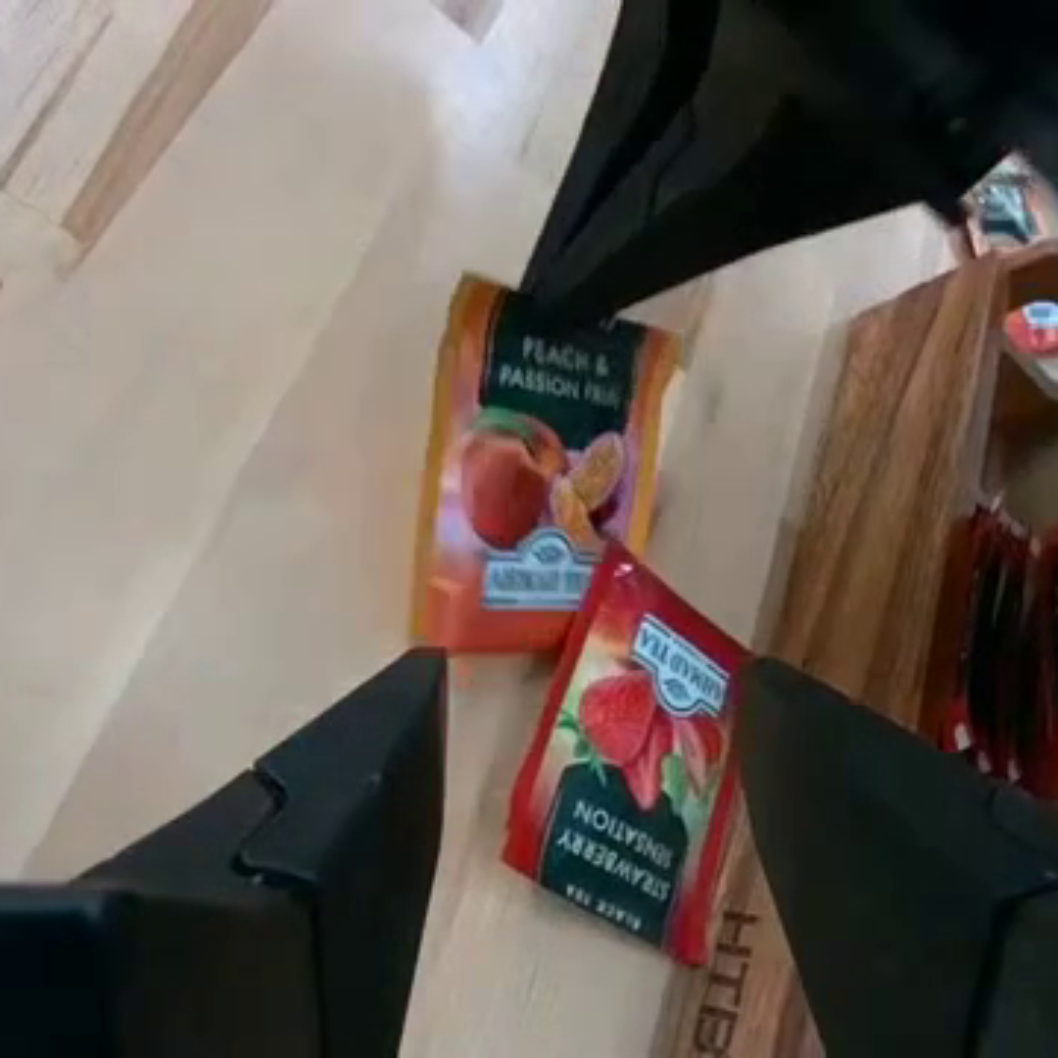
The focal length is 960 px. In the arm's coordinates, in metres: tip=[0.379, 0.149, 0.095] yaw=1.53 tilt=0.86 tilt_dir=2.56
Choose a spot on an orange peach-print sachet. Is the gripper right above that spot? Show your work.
Orange peach-print sachet: at (527, 465)
Spot straight below the gripper: (339, 781)
Offset right in the picture ≈ 0.035 m
Offset up in the picture ≈ 0.070 m
Picture right, in the arm's axes = (cos(yaw), sin(yaw)) = (cos(1.53), sin(1.53)) = (0.041, 0.999)
Picture up, in the arm's axes = (-sin(yaw), cos(yaw)) = (-0.999, 0.041)
Move = offset right × picture right + offset up × picture up = 0.035 × (0.041, 0.999) + 0.070 × (-0.999, 0.041) = (-0.068, 0.038) m
New position = tip + move = (0.379, 0.149) + (-0.068, 0.038) = (0.311, 0.187) m
Length of the move = √((-0.068)² + 0.038²) = 0.078 m
Lined up (within 0.02 m)? 0.078 ≥ 0.02, so no
